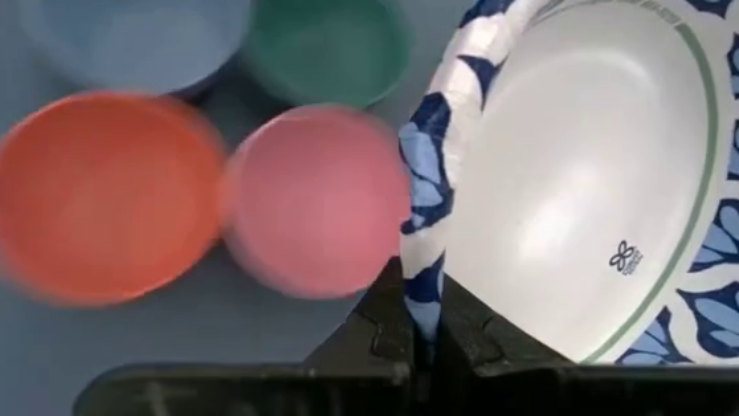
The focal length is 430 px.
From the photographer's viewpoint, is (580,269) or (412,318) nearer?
(412,318)

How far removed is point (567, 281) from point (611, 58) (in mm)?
88

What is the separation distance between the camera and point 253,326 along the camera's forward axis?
1.218 ft

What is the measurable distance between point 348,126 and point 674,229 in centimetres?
24.7

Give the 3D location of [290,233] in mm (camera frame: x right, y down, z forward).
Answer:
(-67, 22, 363)

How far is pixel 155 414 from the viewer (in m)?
0.036

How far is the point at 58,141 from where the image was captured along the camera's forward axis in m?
0.303

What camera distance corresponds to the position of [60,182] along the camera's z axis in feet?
1.034

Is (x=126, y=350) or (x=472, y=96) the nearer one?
(x=472, y=96)

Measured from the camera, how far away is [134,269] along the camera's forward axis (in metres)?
0.321

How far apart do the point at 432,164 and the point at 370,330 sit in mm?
29

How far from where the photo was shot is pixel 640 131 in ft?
0.566

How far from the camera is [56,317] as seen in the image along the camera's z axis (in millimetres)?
332

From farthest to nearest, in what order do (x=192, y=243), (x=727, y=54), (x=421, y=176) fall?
1. (x=192, y=243)
2. (x=727, y=54)
3. (x=421, y=176)

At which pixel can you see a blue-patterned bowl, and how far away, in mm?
(592, 162), 172 mm

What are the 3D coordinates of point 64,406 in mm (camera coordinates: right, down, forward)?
(-228, 148, 318)

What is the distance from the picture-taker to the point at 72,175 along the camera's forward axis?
0.320 m

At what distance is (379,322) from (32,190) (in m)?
0.333
